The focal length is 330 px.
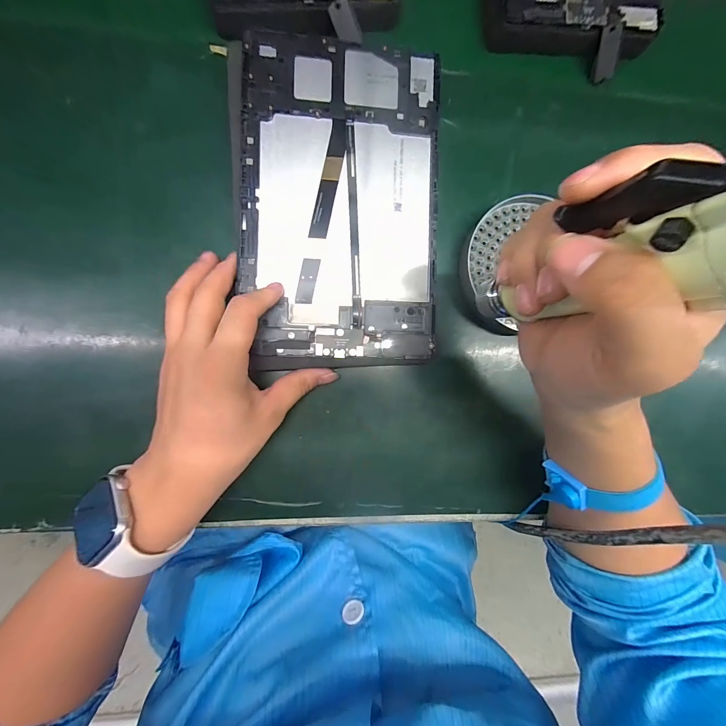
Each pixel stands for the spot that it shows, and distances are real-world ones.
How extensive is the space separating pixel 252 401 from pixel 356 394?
0.297ft

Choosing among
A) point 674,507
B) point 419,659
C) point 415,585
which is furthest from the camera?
point 415,585

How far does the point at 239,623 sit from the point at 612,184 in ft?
1.221

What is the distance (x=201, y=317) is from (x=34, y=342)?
14.5 cm

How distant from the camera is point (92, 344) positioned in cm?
25.2

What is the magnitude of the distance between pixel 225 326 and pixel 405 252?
0.145m

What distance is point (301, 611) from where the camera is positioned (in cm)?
29.9

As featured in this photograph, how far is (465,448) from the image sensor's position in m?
0.295

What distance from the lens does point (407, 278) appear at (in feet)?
0.842

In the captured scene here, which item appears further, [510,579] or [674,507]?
[510,579]

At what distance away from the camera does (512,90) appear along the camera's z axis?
28.6 centimetres

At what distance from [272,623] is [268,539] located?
0.221 ft

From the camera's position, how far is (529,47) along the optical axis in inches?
11.12

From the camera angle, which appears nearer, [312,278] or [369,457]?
[312,278]

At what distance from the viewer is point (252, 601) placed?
283mm

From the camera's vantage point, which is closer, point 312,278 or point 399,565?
point 312,278

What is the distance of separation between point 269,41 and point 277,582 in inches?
17.42

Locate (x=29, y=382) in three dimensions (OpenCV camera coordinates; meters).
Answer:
(-0.244, 0.014, 0.240)

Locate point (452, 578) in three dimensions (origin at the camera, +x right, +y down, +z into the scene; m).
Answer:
(0.111, 0.268, 0.407)

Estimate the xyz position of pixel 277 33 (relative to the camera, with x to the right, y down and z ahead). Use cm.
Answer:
(-6.4, -24.6, 24.4)

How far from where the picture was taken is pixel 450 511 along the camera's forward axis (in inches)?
11.21

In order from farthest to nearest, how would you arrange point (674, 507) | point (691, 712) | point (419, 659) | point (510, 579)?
1. point (510, 579)
2. point (419, 659)
3. point (674, 507)
4. point (691, 712)

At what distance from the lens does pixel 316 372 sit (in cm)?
25.5
